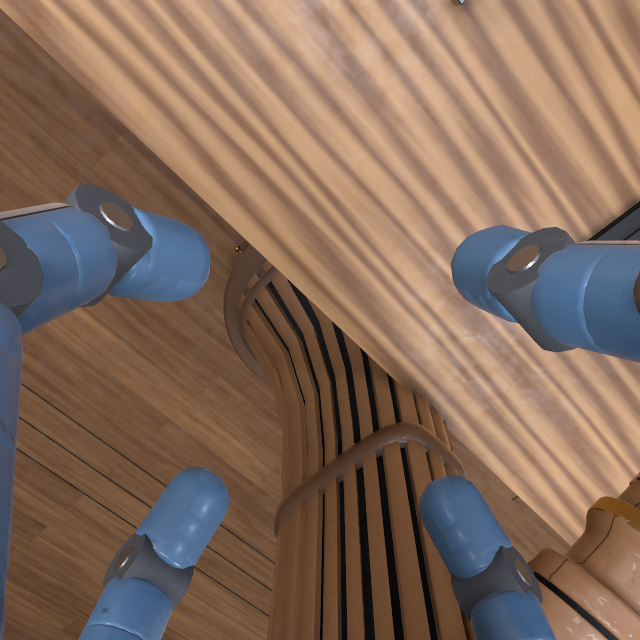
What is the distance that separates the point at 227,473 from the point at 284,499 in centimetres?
120.1

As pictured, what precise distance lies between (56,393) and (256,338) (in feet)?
3.266

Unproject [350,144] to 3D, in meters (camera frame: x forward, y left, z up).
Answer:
(0.898, -0.049, 0.284)

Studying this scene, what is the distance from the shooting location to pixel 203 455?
2.174 meters

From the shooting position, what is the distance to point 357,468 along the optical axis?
3.263ft

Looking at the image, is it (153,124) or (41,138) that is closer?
(153,124)

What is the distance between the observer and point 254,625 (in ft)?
8.679

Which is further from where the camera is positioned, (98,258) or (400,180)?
(400,180)

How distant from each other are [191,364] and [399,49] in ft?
4.614

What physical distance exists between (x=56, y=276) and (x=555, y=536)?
262.1cm

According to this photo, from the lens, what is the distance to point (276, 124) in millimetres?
886

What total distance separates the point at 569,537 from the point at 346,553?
71.8cm

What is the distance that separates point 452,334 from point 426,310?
0.240ft

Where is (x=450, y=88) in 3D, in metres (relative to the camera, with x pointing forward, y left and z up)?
(0.856, -0.201, 0.357)

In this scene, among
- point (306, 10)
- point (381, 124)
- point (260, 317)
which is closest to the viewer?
point (306, 10)

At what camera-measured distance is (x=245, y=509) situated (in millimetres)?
2301

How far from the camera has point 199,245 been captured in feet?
0.470

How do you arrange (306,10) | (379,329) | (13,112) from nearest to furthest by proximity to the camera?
(306,10) < (379,329) < (13,112)

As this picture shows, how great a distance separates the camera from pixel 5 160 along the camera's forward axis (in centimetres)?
166.9

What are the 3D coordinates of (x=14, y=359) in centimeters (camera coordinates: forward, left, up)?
(7.8, 4.3, -0.6)

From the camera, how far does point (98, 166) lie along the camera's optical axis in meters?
1.670

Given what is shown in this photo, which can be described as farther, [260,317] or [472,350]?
[260,317]

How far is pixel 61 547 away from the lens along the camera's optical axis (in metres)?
2.434
